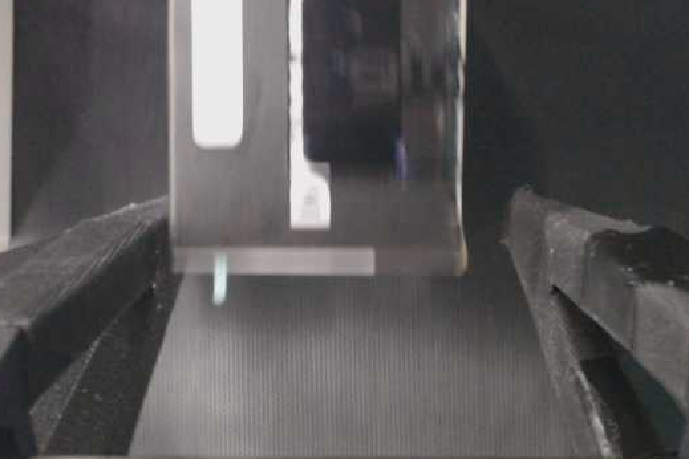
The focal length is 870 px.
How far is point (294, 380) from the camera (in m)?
0.192
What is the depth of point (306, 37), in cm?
13.5
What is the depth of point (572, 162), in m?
0.190
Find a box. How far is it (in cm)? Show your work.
Position in the image: (315, 41)
Edges: (170, 78), (462, 78)
Size in pixels = 462 - 170 = 292 px
Actual size: about 4.6 cm
Depth = focal length * actual size / size in pixels = 870 * 4.6 / 292 = 13.7 cm
